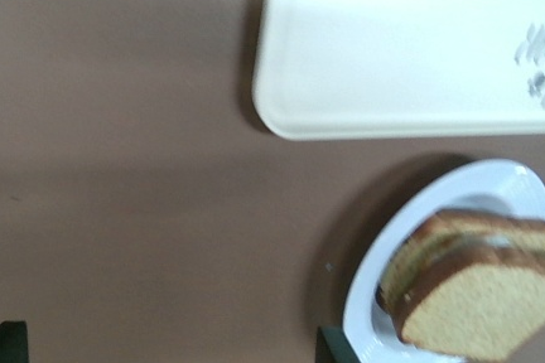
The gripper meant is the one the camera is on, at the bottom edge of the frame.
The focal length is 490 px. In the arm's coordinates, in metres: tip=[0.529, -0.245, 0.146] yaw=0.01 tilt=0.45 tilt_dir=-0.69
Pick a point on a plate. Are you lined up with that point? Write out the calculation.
Plate: at (500, 187)
Going straight down, the gripper lands at: (98, 188)
Offset right in the picture ~ 0.311 m
Offset up in the picture ~ -0.043 m
Picture right, in the arm's axes = (cos(yaw), sin(yaw)) = (cos(0.01), sin(0.01)) = (1.000, 0.010)
Picture up, in the arm's axes = (-sin(yaw), cos(yaw)) = (-0.010, 1.000)
Move = offset right * picture right + offset up * picture up = 0.311 * (1.000, 0.010) + (-0.043) * (-0.010, 1.000) = (0.311, -0.040) m
Goal = tip + move = (0.529, -0.245) + (0.311, -0.040) = (0.840, -0.285) m
Length of the move = sqrt(0.311**2 + (-0.040)**2) = 0.314 m
Lined up (within 0.02 m)? 0.314 >= 0.02, so no
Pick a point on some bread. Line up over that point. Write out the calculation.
Bread: at (483, 298)
Going straight down, the gripper lands at: (98, 188)
Offset right in the picture ~ 0.265 m
Offset up in the picture ~ -0.110 m
Picture right, in the arm's axes = (cos(yaw), sin(yaw)) = (cos(0.01), sin(0.01)) = (1.000, 0.010)
Picture up, in the arm's axes = (-sin(yaw), cos(yaw)) = (-0.010, 1.000)
Move = offset right * picture right + offset up * picture up = 0.265 * (1.000, 0.010) + (-0.110) * (-0.010, 1.000) = (0.266, -0.107) m
Goal = tip + move = (0.529, -0.245) + (0.266, -0.107) = (0.795, -0.352) m
Length of the move = sqrt(0.266**2 + (-0.107)**2) = 0.287 m
Lined up before the move (within 0.02 m)? 0.287 >= 0.02, so no
